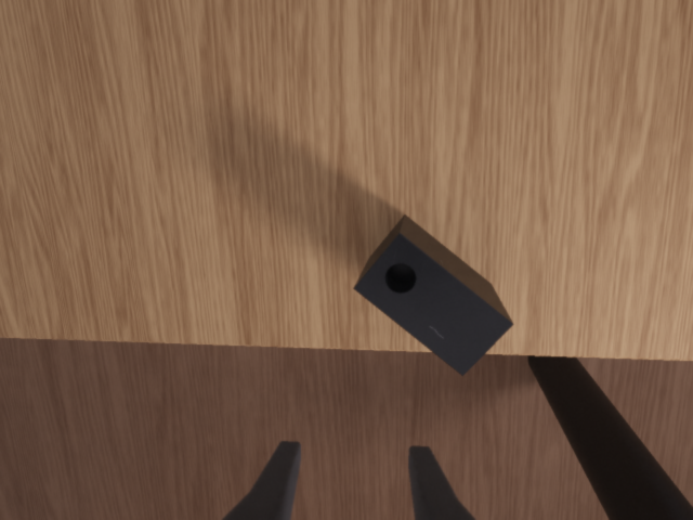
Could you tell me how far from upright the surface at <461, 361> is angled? 90 deg.
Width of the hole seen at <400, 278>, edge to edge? 0.6 in.
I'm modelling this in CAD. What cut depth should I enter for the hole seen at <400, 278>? 0.7 in.
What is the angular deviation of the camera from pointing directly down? 16 deg.
